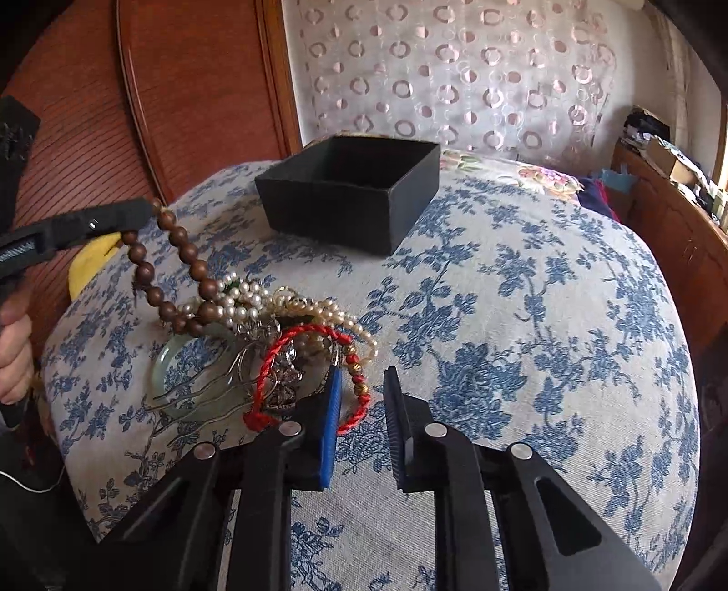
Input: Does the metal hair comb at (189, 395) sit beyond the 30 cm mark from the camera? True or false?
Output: false
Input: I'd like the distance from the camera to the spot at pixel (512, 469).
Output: 5.9 cm
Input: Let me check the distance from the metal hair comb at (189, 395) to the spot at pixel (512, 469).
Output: 17.3 cm
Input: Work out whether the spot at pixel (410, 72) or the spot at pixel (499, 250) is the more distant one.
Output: the spot at pixel (410, 72)
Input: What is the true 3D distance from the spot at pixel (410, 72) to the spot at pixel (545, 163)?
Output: 115.1 cm
